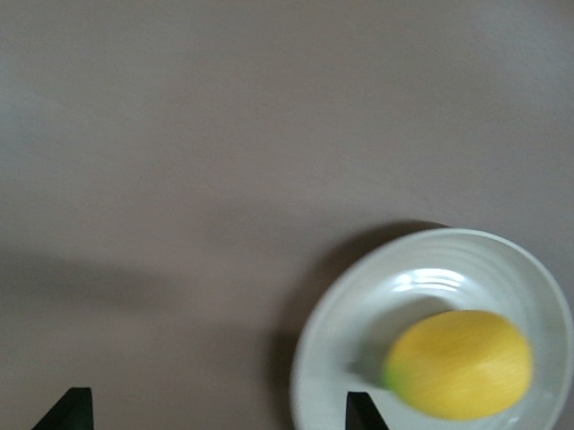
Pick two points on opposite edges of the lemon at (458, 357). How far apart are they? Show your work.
Real span ≈ 6.1 cm
Edge pixels: (458, 310), (458, 420)
Apparent span = 420 − 310 = 110 px
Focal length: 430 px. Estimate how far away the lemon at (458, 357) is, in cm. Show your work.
Distance = focal length × real span ÷ apparent span = 430 × 6.1 ÷ 110 = 23.8 cm
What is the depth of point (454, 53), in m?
0.27
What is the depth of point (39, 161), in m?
0.25
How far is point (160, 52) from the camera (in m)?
0.25
